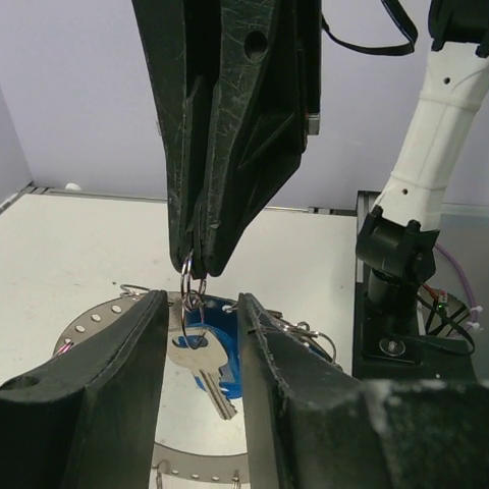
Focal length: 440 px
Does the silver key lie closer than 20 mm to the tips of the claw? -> Nope
